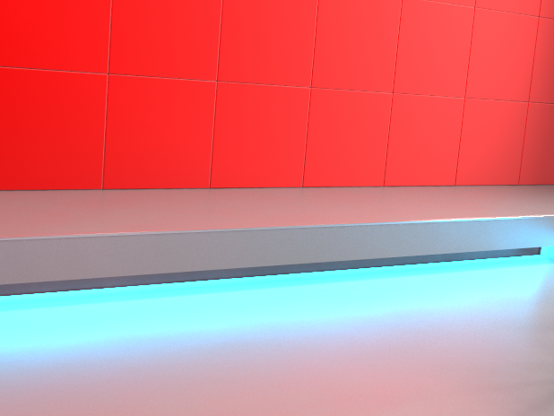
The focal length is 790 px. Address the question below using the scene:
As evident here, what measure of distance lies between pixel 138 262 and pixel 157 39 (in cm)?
115

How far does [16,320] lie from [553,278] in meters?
2.30

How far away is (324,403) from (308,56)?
213 centimetres

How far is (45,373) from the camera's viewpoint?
2196 millimetres

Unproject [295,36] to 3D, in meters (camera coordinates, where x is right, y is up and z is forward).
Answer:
(0.09, 0.83, 3.79)

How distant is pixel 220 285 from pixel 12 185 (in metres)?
0.98

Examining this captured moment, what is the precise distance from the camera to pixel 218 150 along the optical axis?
3.73 metres

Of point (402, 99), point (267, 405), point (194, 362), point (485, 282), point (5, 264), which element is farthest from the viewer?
point (402, 99)

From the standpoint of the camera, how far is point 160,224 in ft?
9.60

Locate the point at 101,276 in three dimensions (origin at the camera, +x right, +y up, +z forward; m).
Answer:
(-0.59, -0.23, 2.75)

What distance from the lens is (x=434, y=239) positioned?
3.41 m

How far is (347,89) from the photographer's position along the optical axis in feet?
13.1

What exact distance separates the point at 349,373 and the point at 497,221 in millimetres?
1536

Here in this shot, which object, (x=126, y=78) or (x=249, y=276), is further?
(x=126, y=78)

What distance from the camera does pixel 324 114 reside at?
156 inches

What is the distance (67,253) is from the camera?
2.68 metres

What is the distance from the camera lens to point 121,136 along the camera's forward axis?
11.5 feet

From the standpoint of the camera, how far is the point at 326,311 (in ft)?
9.42

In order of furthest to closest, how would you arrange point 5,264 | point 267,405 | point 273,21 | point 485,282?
1. point 273,21
2. point 485,282
3. point 5,264
4. point 267,405

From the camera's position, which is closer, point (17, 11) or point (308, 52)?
point (17, 11)

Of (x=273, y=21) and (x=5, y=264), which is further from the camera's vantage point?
(x=273, y=21)

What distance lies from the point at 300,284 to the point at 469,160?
1.72 m

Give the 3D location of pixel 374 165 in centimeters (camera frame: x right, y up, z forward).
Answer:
(51, 22, 416)
